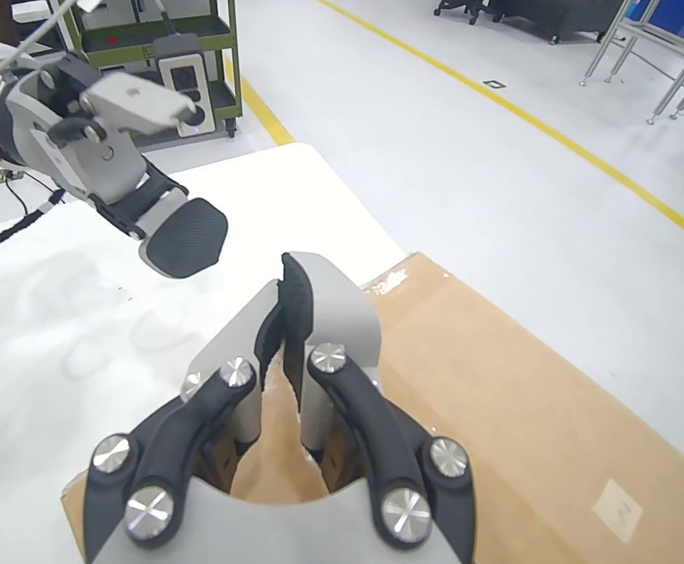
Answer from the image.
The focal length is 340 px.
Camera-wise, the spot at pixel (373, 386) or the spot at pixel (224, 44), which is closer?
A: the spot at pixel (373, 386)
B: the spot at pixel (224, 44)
A: the spot at pixel (373, 386)
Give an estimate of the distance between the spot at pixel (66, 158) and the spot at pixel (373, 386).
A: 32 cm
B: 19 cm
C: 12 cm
B: 19 cm
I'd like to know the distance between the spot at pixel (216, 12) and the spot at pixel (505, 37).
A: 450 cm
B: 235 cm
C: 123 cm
B: 235 cm
